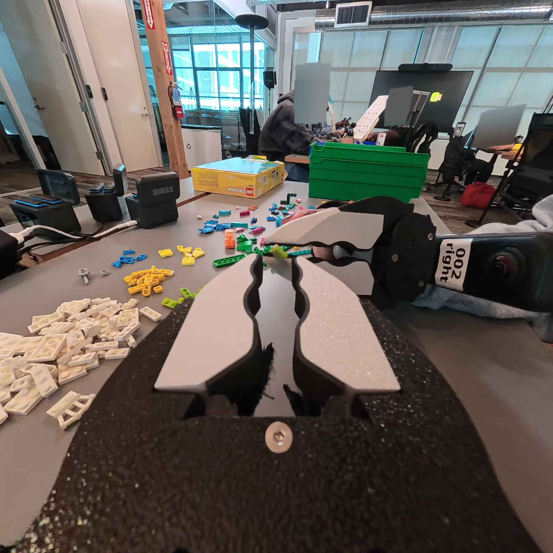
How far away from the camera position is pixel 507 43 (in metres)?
4.317

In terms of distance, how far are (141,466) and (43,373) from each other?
18.8 centimetres

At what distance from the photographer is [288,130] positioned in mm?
1985

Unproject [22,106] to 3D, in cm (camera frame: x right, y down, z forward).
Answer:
(-374.0, -250.0, 341.0)

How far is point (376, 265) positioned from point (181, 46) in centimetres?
708.2

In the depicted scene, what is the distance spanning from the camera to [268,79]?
4.914 meters

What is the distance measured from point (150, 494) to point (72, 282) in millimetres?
319

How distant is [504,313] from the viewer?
249mm

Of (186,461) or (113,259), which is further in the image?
(113,259)

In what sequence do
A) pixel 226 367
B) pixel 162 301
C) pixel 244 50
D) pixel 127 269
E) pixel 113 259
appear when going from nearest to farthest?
pixel 226 367 → pixel 162 301 → pixel 127 269 → pixel 113 259 → pixel 244 50

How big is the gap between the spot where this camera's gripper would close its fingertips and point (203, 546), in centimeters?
11.9

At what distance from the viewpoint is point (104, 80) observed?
3506 millimetres

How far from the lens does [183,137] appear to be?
4187mm

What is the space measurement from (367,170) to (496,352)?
0.503 metres

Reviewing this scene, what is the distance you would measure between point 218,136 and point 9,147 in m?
2.895

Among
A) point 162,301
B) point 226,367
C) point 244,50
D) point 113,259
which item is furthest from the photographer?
point 244,50

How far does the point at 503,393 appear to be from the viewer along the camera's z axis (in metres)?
0.183

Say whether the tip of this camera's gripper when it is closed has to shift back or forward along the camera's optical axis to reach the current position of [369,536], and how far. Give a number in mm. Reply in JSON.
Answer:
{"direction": "back", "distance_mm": 106}

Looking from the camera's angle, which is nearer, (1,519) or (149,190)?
(1,519)

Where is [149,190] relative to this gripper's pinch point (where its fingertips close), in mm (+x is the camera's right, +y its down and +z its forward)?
(-205, -128, 230)

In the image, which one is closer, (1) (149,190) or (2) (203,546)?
(2) (203,546)

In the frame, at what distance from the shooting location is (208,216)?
48.6 cm

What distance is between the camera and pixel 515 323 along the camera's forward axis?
25.4cm

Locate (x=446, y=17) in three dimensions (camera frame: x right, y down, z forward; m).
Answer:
(3.014, -4.579, 4.105)

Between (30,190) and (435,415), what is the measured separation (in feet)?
14.488

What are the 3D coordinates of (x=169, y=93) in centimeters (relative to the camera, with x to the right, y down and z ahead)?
(-138.4, -237.0, 300.9)

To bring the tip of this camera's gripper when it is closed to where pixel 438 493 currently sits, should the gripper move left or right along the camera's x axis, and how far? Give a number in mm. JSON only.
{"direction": "right", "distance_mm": 29}
